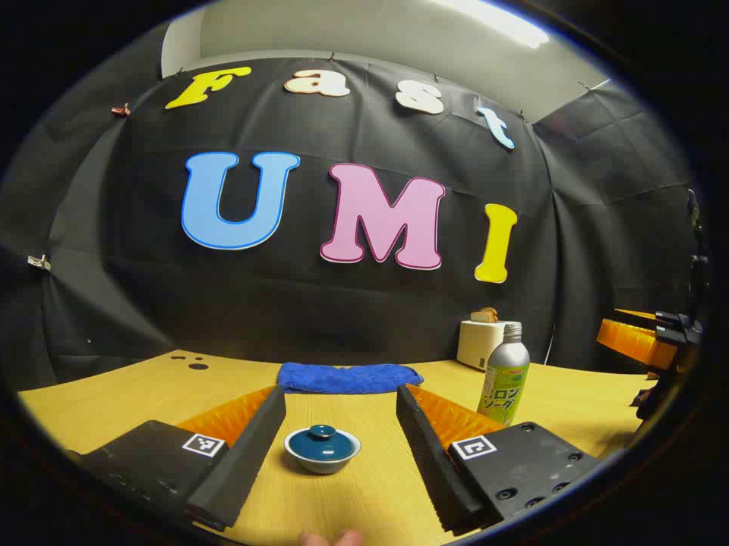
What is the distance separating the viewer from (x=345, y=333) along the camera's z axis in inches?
25.63

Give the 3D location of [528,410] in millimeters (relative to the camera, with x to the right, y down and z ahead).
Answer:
(308, 276, 296)

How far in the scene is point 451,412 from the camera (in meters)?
0.099

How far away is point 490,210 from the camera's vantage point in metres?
0.739

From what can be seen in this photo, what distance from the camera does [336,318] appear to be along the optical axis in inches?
25.42

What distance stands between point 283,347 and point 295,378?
183mm

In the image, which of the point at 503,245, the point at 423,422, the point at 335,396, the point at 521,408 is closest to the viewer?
the point at 423,422

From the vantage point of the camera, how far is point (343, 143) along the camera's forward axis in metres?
0.654

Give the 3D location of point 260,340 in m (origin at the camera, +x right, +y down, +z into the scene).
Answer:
(-0.287, 0.213, 0.610)

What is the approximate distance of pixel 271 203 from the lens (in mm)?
595

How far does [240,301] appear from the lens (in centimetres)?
58.9

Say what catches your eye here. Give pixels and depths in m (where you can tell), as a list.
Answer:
- teacup (322, 453): 0.164 m
- tabletop (109, 394)

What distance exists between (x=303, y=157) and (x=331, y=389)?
0.694 meters

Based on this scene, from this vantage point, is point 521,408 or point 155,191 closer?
point 521,408

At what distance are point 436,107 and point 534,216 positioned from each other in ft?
2.079

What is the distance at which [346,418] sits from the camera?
0.333 metres

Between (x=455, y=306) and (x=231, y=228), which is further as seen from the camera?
(x=455, y=306)

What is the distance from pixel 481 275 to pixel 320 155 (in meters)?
0.654
